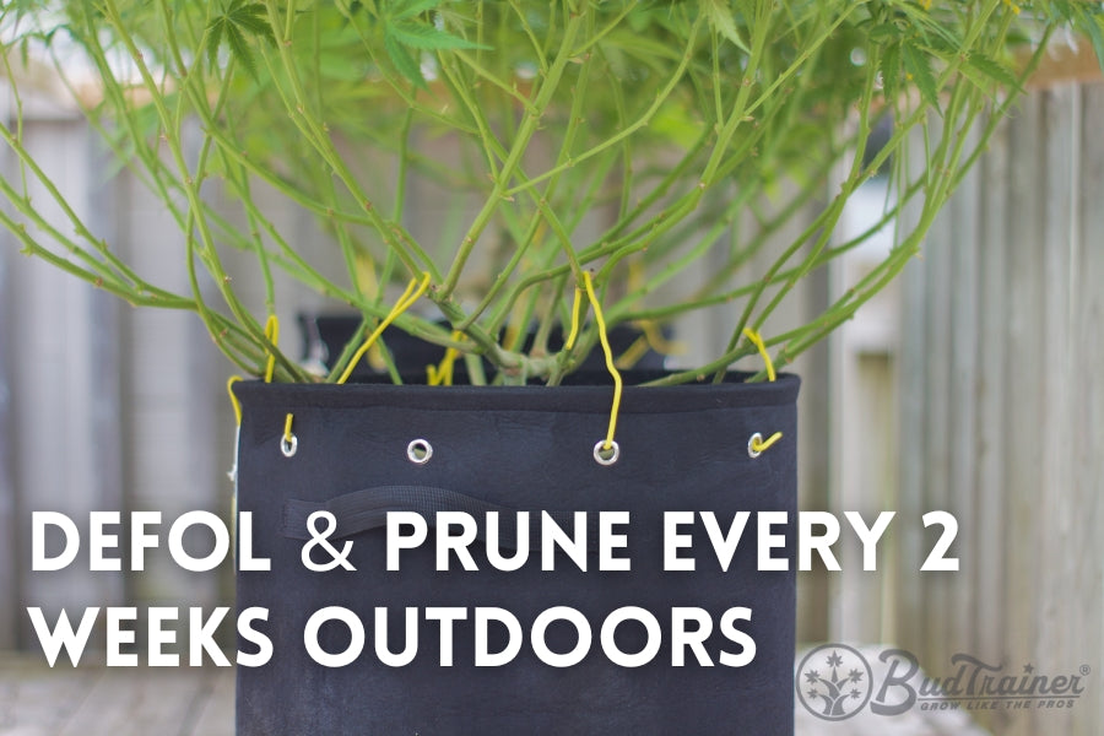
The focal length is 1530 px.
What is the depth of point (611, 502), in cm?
82.5
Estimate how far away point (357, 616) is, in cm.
83.5
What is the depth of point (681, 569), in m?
0.838
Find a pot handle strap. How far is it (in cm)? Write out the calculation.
Pixel: (426, 506)
Endpoints: (283, 506), (595, 523)
Size in pixels = √((595 − 283)² + (523 − 506)²) = 312 px
Real size ≈ 16.7 cm
Distance = focal length × real size / size in pixels = 1530 × 16.7 / 312 = 81.9 cm
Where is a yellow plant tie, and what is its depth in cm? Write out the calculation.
Pixel: (607, 360)
Endpoints: (589, 271), (612, 445)
Size in pixels = √((612 − 589)² + (445 − 271)²) = 176 px
Real size ≈ 9.5 cm
Distance = focal length × real size / size in pixels = 1530 × 9.5 / 176 = 82.6 cm
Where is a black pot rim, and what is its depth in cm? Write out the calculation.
Pixel: (528, 396)
Endpoints: (238, 396), (793, 396)
Size in pixels = 793 − 238 = 555 px
Real size ≈ 29.8 cm
Distance = focal length × real size / size in pixels = 1530 × 29.8 / 555 = 82.2 cm
